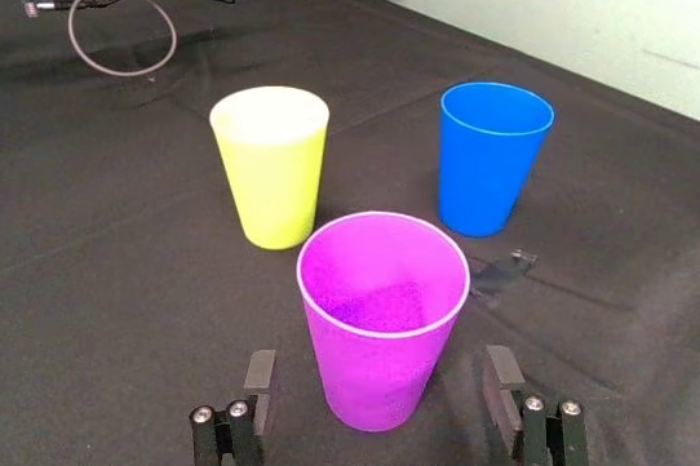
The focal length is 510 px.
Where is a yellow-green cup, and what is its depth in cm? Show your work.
Location: (270, 129)
Opposite edges: (229, 180), (323, 151)
Size in pixels = √((323 - 229)² + (180 - 151)²) = 98 px
Real size ≈ 5.4 cm
Distance from the camera = focal length × real size / size in pixels = 510 × 5.4 / 98 = 28.1 cm
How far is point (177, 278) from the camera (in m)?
0.291
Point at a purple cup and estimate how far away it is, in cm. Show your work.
Location: (382, 275)
Opposite edges: (326, 398), (409, 217)
Size in pixels = √((409 - 326)² + (398 - 217)²) = 199 px
Real size ≈ 8.6 cm
Distance from the camera = focal length × real size / size in pixels = 510 × 8.6 / 199 = 22.0 cm
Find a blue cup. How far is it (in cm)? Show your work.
Location: (474, 187)
Opposite edges: (494, 233), (498, 83)
Size in pixels = √((498 - 494)² + (233 - 83)²) = 150 px
Real size ≈ 9.4 cm
Distance from the camera = focal length × real size / size in pixels = 510 × 9.4 / 150 = 32.0 cm
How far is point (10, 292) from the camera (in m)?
0.280
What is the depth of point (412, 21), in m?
0.636
